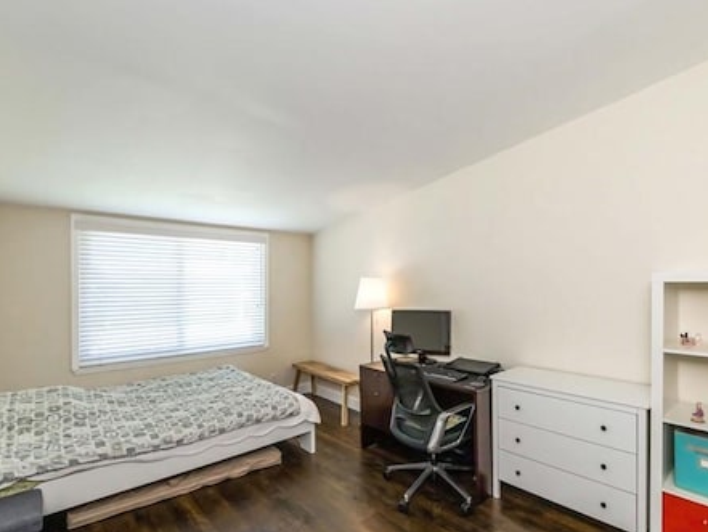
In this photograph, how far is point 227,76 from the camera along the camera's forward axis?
198 centimetres

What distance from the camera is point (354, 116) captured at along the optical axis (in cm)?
239

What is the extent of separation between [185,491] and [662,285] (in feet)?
10.4

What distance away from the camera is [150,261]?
4195mm

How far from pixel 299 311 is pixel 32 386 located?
2.70m

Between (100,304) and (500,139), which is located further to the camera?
(100,304)

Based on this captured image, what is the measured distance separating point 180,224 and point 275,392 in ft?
7.55

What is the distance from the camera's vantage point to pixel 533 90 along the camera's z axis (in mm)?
2165

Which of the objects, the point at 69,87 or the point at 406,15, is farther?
the point at 69,87

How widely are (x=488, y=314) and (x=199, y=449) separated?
2370 millimetres

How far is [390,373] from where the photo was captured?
8.23 feet

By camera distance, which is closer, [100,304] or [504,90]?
[504,90]

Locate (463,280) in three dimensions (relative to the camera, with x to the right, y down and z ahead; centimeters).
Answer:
(97, 14, 320)

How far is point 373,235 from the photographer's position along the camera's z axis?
4.15m

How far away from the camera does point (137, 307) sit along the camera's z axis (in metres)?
4.09

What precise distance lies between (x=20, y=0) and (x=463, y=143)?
93.2 inches

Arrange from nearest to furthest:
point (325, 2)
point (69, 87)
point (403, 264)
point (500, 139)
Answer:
point (325, 2) → point (69, 87) → point (500, 139) → point (403, 264)

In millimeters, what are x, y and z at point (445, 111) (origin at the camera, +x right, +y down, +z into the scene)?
(582, -942, 2360)

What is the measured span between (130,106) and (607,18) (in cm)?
237

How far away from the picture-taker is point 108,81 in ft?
6.47

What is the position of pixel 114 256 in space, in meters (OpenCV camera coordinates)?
(-2.37, -0.07, 4.01)

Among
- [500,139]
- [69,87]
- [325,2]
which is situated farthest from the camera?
[500,139]

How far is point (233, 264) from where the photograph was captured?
15.5 ft
